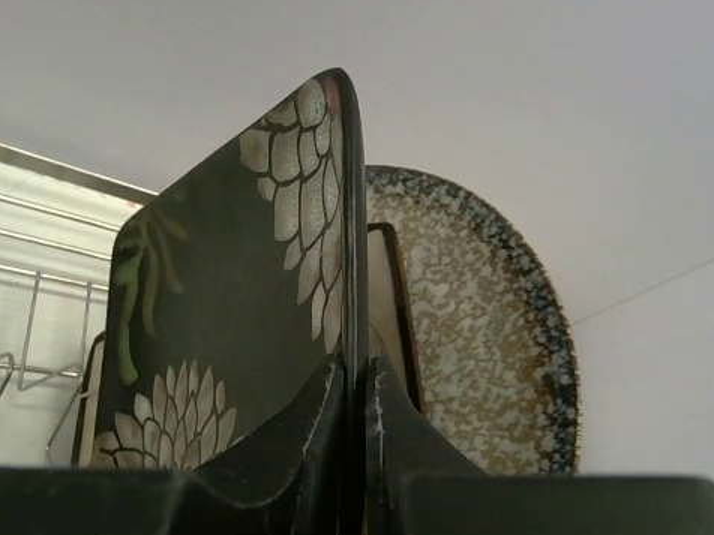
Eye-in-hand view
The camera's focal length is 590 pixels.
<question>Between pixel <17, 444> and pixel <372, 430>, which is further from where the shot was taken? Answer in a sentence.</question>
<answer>Checking pixel <372, 430> against pixel <17, 444>, the farther from the camera turns out to be pixel <17, 444>.</answer>
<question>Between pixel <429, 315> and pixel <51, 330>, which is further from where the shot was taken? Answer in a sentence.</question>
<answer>Checking pixel <51, 330> against pixel <429, 315>, the farther from the camera turns out to be pixel <51, 330>.</answer>
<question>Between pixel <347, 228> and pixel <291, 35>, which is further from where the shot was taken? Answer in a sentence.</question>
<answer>Checking pixel <291, 35> against pixel <347, 228>, the farther from the camera turns out to be pixel <291, 35>.</answer>
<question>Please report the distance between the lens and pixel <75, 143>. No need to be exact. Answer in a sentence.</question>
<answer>Pixel <75, 143> appears at a camera distance of 42 cm.</answer>
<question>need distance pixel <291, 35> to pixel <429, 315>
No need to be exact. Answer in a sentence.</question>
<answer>The estimated distance from pixel <429, 315> to pixel <291, 35> is 19 cm.</answer>
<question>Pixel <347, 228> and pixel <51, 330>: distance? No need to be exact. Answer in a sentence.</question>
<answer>The estimated distance from pixel <51, 330> to pixel <347, 228> is 30 cm.</answer>
